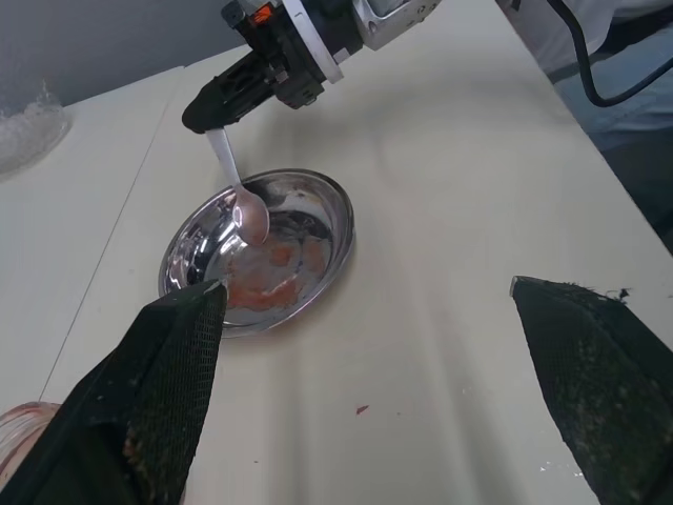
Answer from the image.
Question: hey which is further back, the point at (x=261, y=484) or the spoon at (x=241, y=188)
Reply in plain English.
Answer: Of the point at (x=261, y=484) and the spoon at (x=241, y=188), the more distant from the viewpoint is the spoon at (x=241, y=188).

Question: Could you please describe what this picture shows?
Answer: A wrist or gripper camera looks down at a pale tabletop where another robotic gripper holds a spoon over a shiny metal bowl with some reddish residue in it, with two dark jaws in the foreground.

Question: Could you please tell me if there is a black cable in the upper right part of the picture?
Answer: Yes, a black cable hangs in the upper right.

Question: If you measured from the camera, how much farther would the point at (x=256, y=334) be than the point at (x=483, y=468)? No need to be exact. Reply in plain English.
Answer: Measured from the camera, the point at (x=256, y=334) sits behind the point at (x=483, y=468) by 6 cm.

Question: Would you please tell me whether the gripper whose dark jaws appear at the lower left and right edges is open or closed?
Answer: It is open.

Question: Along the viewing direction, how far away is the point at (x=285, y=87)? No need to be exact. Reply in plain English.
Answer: The distance between the lens and the point at (x=285, y=87) is 28 cm.

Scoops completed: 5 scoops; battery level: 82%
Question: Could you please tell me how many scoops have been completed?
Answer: 5 scoops have been completed.

